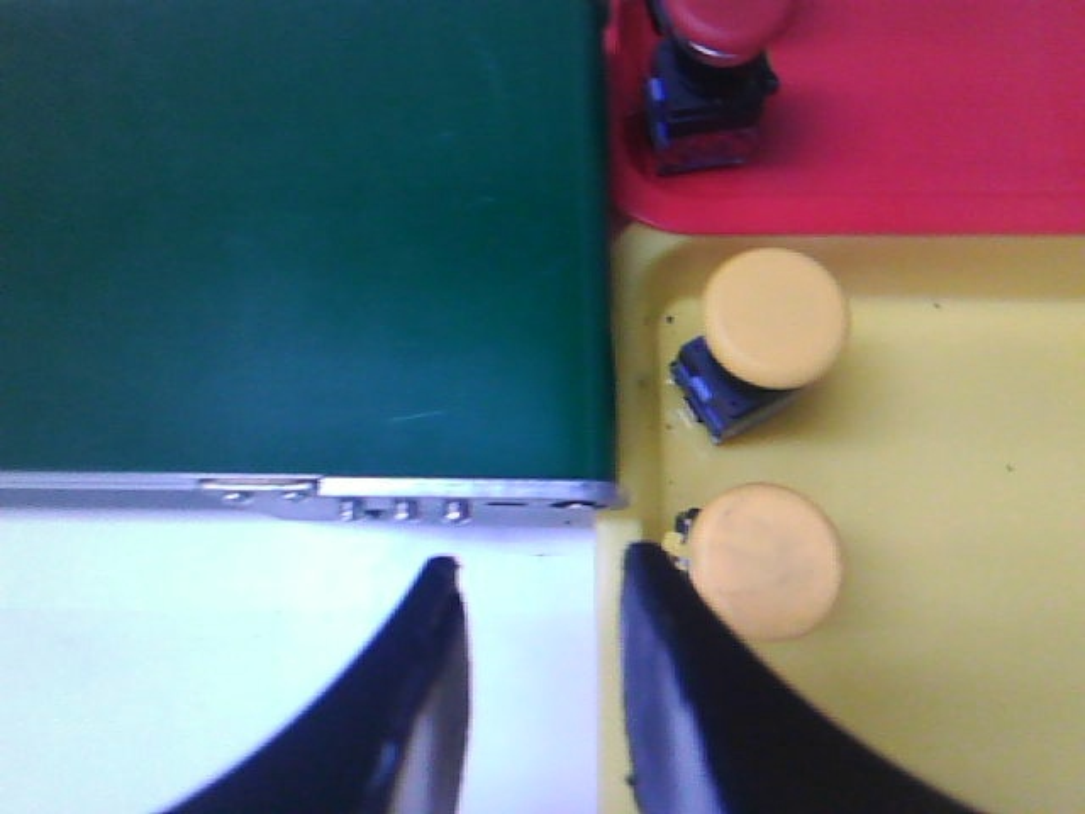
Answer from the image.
[request] Does a 7cm opening suffice to grasp the yellow button at column 773, row 304 across its width?
a. No
b. Yes
[reply] b
[request] Give the 3D distance separating the red tray at column 924, row 117 and the yellow tray at column 936, row 445.
a. 12.5cm
b. 22.5cm
c. 73.6cm
d. 40.7cm
[reply] a
[request] What is the depth value of the yellow button at column 773, row 304?
a. 10.8cm
b. 21.9cm
[reply] b
